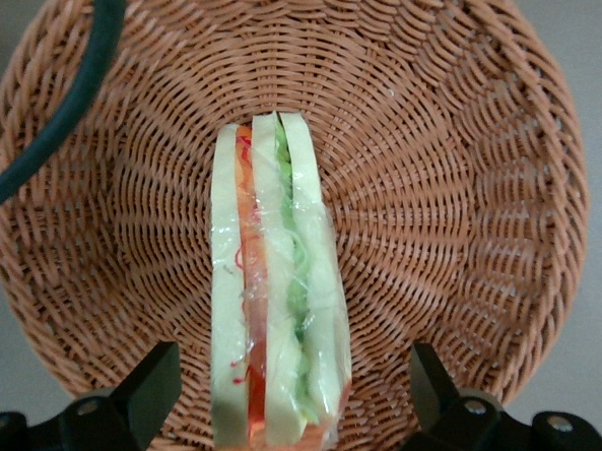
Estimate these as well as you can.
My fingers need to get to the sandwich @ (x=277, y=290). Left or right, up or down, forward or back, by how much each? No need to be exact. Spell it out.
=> left one centimetre; up three centimetres; back one centimetre
